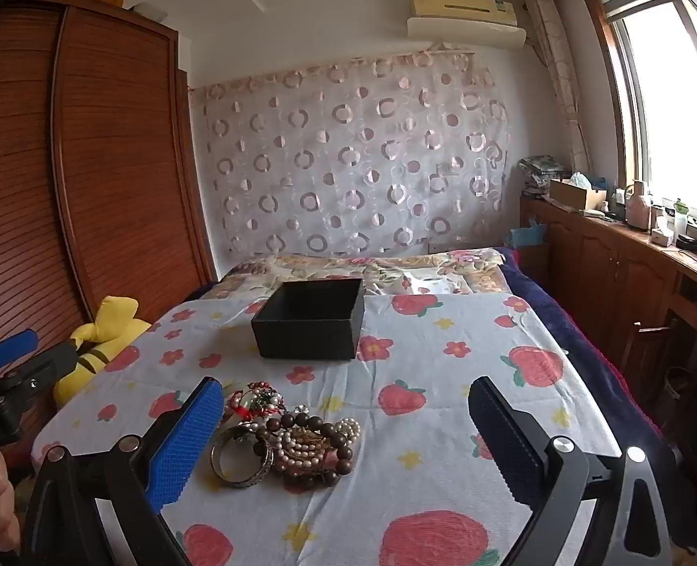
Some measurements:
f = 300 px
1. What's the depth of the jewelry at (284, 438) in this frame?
approx. 9.3 inches
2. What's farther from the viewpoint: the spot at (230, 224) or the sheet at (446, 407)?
the spot at (230, 224)
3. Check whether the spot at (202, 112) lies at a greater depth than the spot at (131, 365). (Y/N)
Y
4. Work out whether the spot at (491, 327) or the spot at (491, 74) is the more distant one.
the spot at (491, 74)
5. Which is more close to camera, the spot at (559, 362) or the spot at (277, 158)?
the spot at (559, 362)
